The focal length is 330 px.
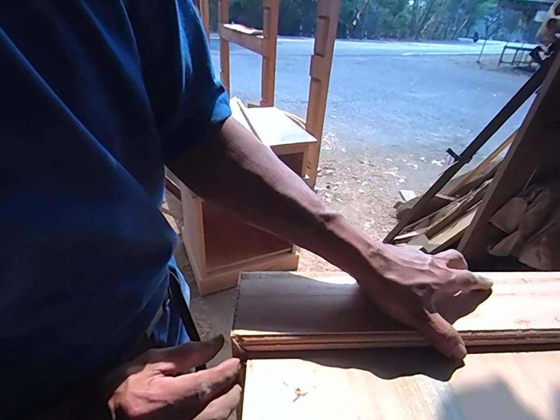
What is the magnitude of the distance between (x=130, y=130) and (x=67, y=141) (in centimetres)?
8.1

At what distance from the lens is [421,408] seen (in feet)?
0.835

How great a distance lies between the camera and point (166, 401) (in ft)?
0.824

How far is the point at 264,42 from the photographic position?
249.8cm

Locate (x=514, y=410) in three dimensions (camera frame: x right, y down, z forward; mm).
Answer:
(190, 162, 250)

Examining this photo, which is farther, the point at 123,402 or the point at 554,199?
the point at 554,199

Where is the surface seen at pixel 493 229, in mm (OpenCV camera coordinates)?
(881, 78, 1285)

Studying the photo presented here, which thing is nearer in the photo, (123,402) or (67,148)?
(67,148)

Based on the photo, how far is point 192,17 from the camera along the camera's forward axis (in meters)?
0.293

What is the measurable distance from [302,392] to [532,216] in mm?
1307

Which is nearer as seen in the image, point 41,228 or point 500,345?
point 41,228

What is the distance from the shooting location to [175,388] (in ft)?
0.846

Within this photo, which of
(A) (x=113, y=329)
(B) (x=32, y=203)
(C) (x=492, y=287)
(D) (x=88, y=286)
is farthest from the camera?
(C) (x=492, y=287)

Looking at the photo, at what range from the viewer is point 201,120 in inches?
12.67

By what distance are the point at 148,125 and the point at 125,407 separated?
212 millimetres

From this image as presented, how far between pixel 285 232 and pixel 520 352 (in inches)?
10.14

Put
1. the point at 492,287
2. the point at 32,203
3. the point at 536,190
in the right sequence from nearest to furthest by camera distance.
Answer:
1. the point at 32,203
2. the point at 492,287
3. the point at 536,190

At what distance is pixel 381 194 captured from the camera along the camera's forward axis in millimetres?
2534

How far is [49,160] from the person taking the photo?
188 millimetres

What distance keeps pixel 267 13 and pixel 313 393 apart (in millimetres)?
2687

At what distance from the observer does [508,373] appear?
0.912 feet

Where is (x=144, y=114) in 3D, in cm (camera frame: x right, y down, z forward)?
(-10.3, -7.4, 26.5)

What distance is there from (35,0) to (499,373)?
41.5 centimetres
